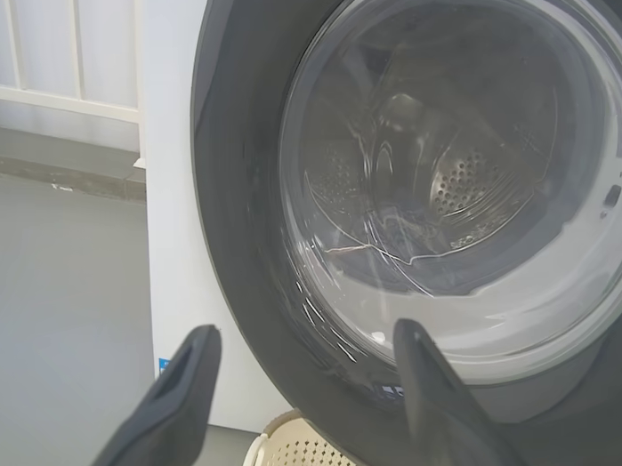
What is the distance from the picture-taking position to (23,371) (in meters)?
0.627

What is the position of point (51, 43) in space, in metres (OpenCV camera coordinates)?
(-0.615, -0.450, 1.054)

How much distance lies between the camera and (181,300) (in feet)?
1.771

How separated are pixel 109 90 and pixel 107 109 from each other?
58mm

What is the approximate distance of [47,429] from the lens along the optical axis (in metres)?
0.552

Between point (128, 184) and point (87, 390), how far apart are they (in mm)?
554

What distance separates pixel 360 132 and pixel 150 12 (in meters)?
0.223

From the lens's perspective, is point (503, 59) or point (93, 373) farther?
point (93, 373)

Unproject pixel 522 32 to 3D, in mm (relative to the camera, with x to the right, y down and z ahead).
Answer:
(193, -182, 399)

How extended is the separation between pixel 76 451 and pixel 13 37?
0.999m

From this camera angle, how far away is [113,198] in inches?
43.05

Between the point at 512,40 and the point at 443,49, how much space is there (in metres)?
0.061

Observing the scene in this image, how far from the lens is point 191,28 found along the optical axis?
38.8cm

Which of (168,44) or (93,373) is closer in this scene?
(168,44)

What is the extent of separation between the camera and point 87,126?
1167 millimetres

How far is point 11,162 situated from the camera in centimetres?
108.4

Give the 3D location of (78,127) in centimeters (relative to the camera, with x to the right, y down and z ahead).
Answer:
(-61.1, -27.6, 117.1)

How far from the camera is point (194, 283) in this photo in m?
0.527

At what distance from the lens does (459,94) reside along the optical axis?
0.438m

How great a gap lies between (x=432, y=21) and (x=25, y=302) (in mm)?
769
